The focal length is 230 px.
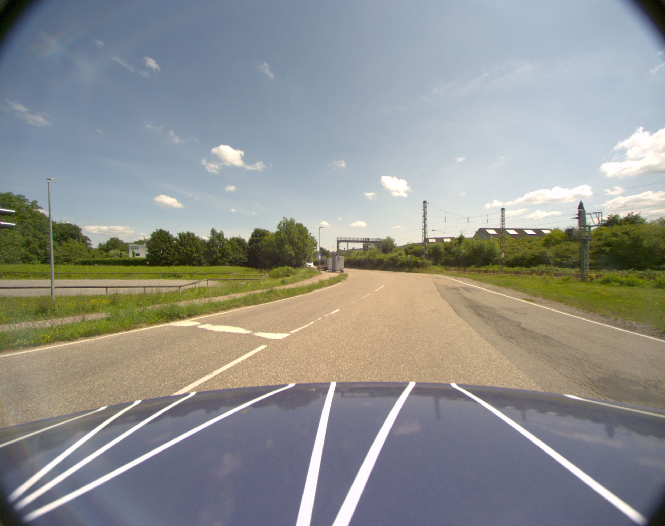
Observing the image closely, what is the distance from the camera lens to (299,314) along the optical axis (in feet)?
26.2

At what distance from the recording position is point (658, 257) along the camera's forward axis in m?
27.1

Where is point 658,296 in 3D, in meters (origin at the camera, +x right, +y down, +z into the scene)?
(17.57, 1.63, 12.62)

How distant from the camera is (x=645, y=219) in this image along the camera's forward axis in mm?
36035

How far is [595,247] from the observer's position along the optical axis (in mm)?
33646

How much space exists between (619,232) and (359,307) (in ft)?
143

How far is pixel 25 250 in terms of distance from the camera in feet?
174

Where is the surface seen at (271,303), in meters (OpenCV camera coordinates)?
(-2.78, 1.68, 10.48)

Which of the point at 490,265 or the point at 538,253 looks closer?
the point at 538,253

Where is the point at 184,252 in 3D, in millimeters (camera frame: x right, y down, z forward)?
(-37818, -3327, 59073)

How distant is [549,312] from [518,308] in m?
0.88

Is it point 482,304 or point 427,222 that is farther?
point 427,222

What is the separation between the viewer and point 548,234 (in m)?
40.7

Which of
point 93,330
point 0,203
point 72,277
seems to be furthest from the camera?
point 0,203

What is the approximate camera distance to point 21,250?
168 feet

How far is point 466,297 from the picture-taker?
1116cm

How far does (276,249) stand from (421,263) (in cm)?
2690

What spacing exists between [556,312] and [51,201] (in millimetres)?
27422

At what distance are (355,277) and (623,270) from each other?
33.8m

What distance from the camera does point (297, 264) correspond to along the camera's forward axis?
1676 inches

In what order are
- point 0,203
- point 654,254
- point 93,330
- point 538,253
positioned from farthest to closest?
point 0,203 → point 538,253 → point 654,254 → point 93,330

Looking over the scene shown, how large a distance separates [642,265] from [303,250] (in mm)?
44808
